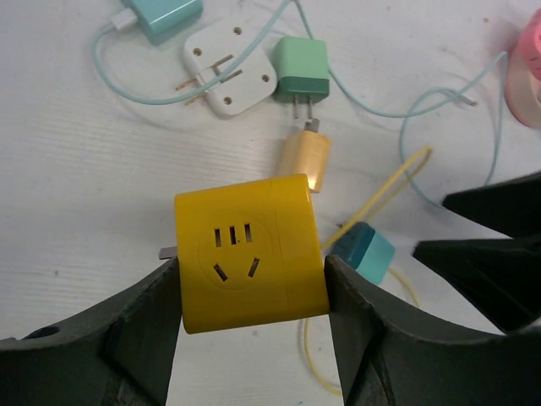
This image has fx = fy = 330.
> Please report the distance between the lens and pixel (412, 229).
32.7 cm.
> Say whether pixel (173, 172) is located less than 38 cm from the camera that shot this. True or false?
True.
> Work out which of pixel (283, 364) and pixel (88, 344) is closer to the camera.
Pixel (88, 344).
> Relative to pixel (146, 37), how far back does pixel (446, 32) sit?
9.6 cm.
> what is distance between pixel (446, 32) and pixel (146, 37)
29.2 cm.
